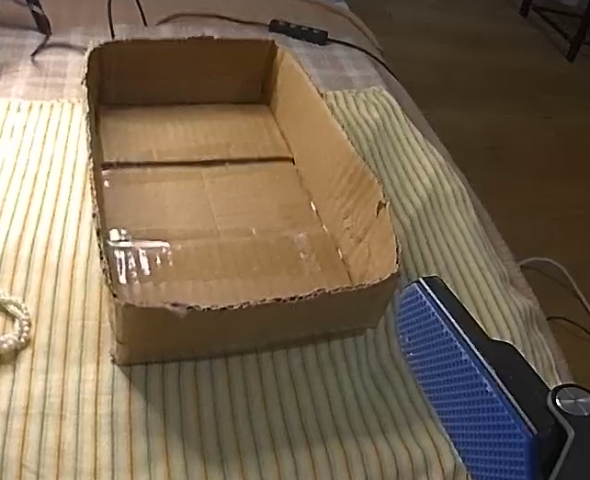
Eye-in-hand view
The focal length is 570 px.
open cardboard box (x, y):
column 232, row 197
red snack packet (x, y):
red snack packet not visible
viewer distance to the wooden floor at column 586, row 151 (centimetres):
127.4
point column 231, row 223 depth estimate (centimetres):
38.9
